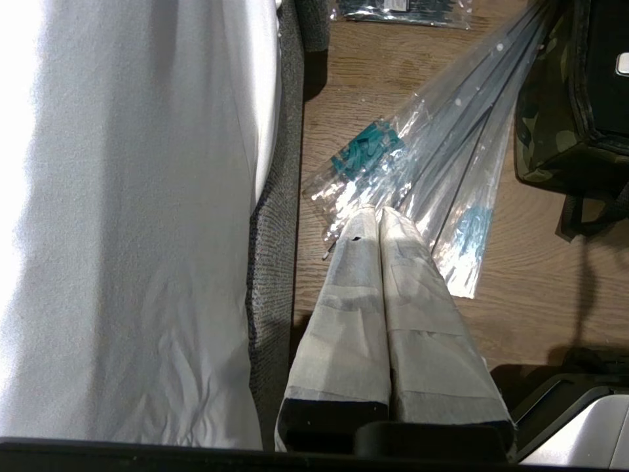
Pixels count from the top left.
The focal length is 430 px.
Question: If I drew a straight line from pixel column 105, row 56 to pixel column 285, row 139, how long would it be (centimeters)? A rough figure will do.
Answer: About 29 cm

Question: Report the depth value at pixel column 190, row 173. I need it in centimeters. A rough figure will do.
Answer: About 19 cm

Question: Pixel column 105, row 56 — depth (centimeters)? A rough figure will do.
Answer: About 13 cm

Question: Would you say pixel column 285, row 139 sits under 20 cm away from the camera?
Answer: No

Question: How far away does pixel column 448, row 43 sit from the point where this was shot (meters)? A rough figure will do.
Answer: About 0.67 m

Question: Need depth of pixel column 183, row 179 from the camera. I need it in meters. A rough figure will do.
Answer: About 0.18 m

